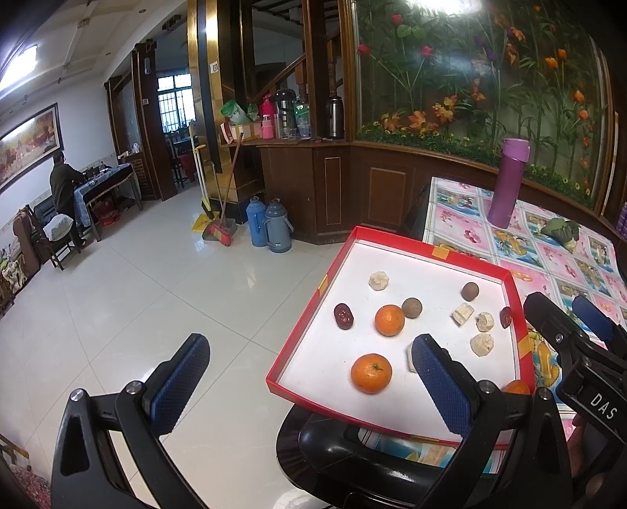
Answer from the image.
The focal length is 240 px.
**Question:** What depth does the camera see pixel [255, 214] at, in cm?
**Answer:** The camera is 162.4 cm from pixel [255, 214].

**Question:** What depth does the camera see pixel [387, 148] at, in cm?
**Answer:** The camera is 124.3 cm from pixel [387, 148].

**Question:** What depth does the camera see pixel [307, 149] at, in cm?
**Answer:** The camera is 134.2 cm from pixel [307, 149].

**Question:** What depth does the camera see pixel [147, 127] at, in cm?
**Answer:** The camera is 229.6 cm from pixel [147, 127].

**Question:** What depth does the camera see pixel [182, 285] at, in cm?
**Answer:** The camera is 150.1 cm from pixel [182, 285].

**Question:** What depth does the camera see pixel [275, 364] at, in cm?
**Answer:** The camera is 18.9 cm from pixel [275, 364].

